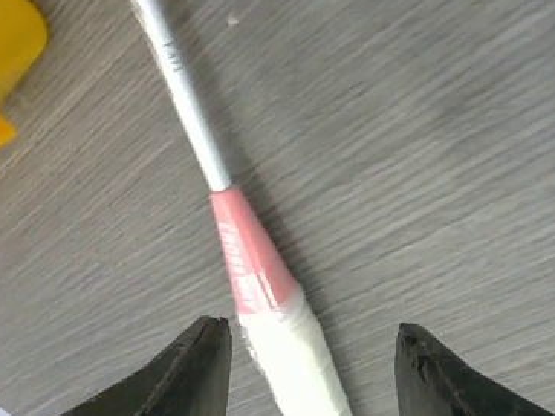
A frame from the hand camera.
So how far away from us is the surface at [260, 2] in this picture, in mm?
Looks like 165 millimetres.
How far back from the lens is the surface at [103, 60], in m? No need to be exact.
Around 0.19 metres.
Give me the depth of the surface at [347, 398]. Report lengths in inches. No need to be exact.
Maybe 10 inches.
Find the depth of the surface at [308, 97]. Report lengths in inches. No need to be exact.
7 inches or so.
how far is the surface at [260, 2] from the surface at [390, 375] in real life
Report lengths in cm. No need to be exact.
Close to 15 centimetres.
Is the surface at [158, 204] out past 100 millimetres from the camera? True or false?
True
